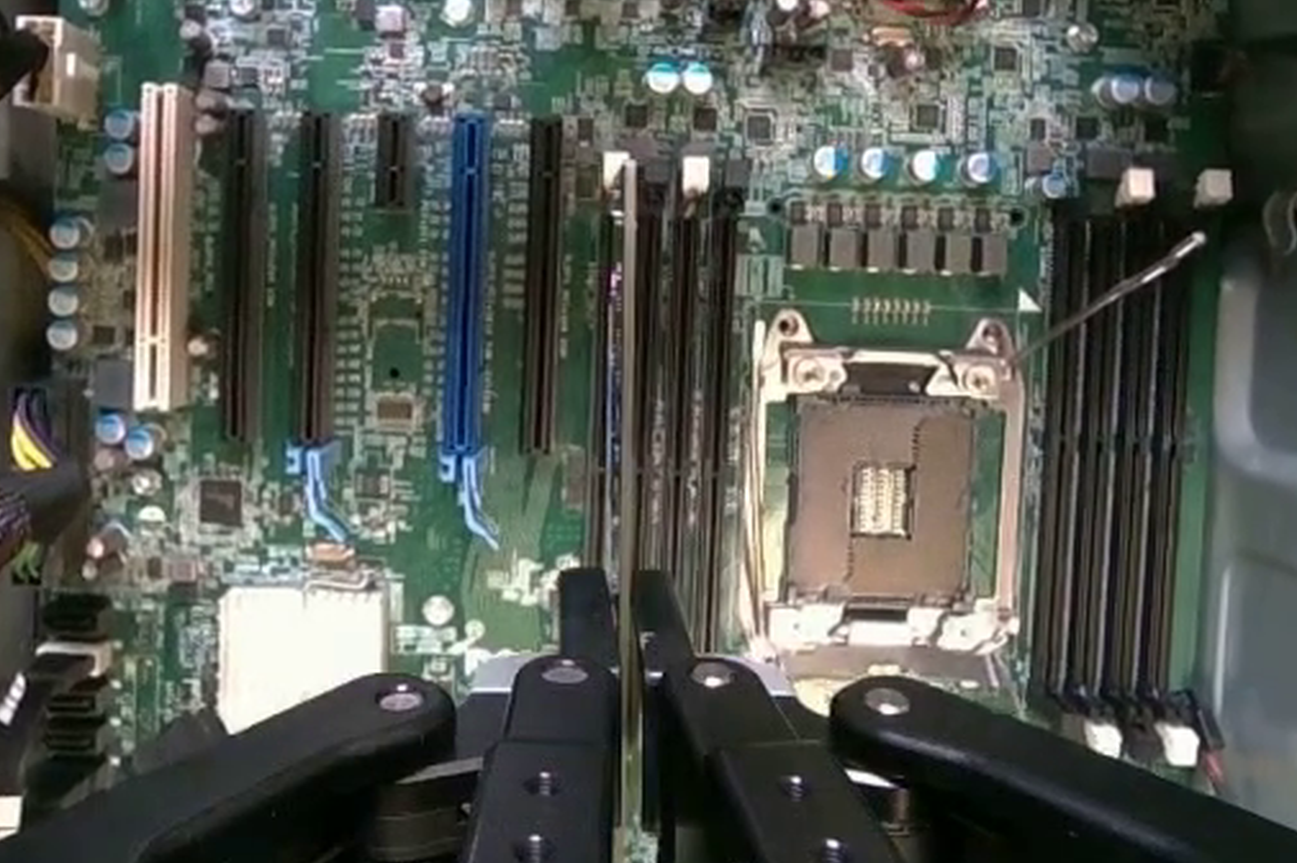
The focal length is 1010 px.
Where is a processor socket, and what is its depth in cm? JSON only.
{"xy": [879, 499], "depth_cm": 27.8}
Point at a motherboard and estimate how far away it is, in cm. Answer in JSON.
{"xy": [383, 330], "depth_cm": 27.9}
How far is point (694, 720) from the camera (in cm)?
10.2
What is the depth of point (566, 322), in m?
0.277
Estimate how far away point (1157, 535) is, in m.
0.274
